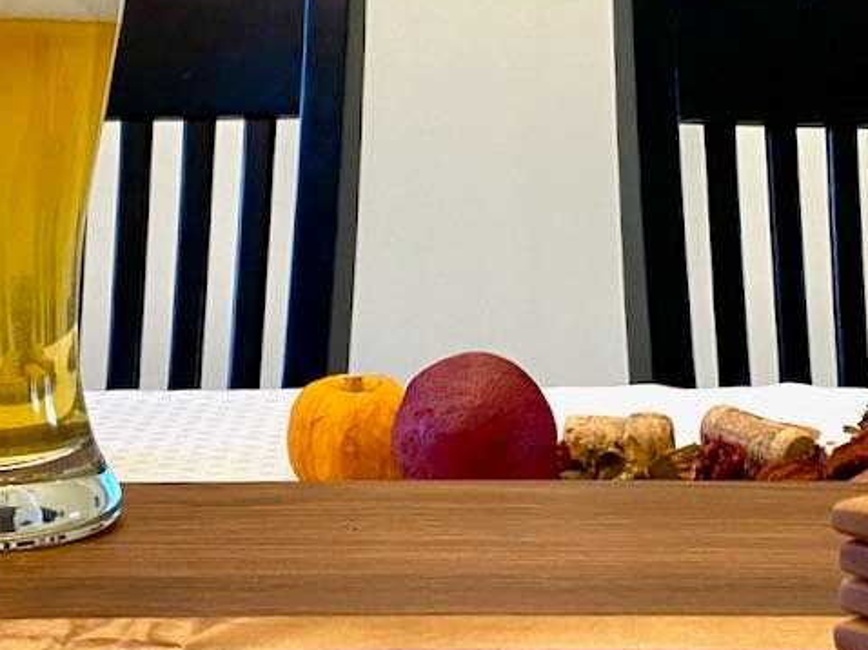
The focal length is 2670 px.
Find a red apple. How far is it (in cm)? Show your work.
Pixel: (476, 422)
Edges: (396, 418), (554, 429)
Apparent size = sqrt((554 - 396)^2 + (429 - 418)^2) = 158 px
Actual size ≈ 5.9 cm
Depth = focal length * actual size / apparent size = 2670 * 5.9 / 158 = 99.7 cm
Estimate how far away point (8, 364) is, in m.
0.855
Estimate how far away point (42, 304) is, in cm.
86.2
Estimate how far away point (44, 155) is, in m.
0.847
